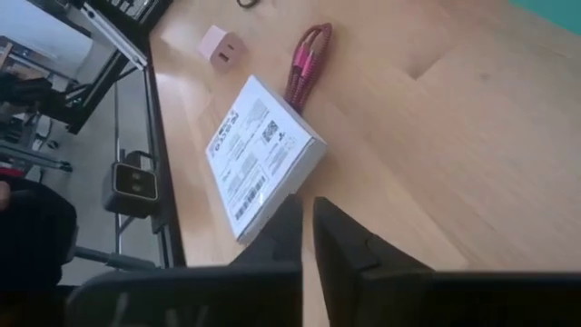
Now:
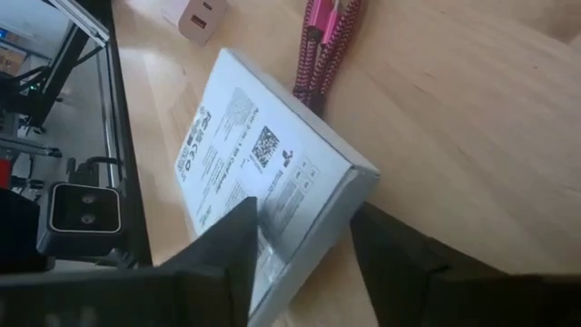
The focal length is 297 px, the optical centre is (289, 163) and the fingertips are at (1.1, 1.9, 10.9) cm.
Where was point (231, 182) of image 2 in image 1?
[246, 153]
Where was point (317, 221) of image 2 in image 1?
[292, 166]
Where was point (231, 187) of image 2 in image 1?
[246, 156]
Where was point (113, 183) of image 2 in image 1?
[150, 170]
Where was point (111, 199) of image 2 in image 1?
[150, 179]
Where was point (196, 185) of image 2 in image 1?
[222, 159]
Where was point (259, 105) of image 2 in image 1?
[269, 108]
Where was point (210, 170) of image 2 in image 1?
[233, 148]
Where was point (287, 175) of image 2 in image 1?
[280, 145]
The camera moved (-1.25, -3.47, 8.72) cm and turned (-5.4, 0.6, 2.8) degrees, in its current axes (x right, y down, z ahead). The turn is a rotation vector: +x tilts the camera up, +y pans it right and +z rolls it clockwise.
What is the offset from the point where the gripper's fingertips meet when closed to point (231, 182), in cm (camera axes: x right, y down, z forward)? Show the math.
In image 1: (246, 153)
Lens distortion: small
With the camera's turn undone = (246, 153) rotated by (5.4, -0.6, -2.8) degrees = (241, 127)
Disparity in y = 127 − 182 = -55 px
Pixels from centre = 127 − 163 = -36 px
Depth = (focal length × move down − pixels from centre × move ahead) ÷ disparity = (297 × (-3.47) − (-36) × 8.72) ÷ (-55) = (-1030.59 − (-313.92)) ÷ (-55) = -716.67 ÷ (-55) = 13.0 cm
Right of the camera = (x − centre x) × depth ÷ focal length = (231 − 289) × 13.0 ÷ 297 = -2.5 cm
Down from the camera = (y − centre y) × depth ÷ focal length = (182 − 163) × 13.0 ÷ 297 = 0.8 cm
Offset = (right, down, depth) − fingertips = (-2.5, 0.8, 13.0) − (1.1, 1.9, 10.9) = (-3.6, -1.1, 2.1) cm
If I closed now, would that point be between the fingertips? no
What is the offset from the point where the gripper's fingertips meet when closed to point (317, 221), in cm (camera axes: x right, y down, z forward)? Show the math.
In image 1: (292, 166)
Lens distortion: small
With the camera's turn undone = (292, 166) rotated by (5.4, -0.6, -2.8) degrees = (288, 138)
Disparity in y = 138 − 221 = -83 px
Pixels from centre = 138 − 163 = -25 px
Depth = (focal length × move down − pixels from centre × move ahead) ÷ disparity = (297 × (-3.47) − (-25) × 8.72) ÷ (-83) = (-1030.59 − (-218)) ÷ (-83) = -812.59 ÷ (-83) = 9.8 cm
Right of the camera = (x − centre x) × depth ÷ focal length = (317 − 289) × 9.8 ÷ 297 = 0.9 cm
Down from the camera = (y − centre y) × depth ÷ focal length = (221 − 163) × 9.8 ÷ 297 = 1.9 cm
Offset = (right, down, depth) − fingertips = (0.9, 1.9, 9.8) − (1.1, 1.9, 10.9) = (-0.2, 0.0, -1.1) cm
If I closed now, would that point be between the fingertips? yes
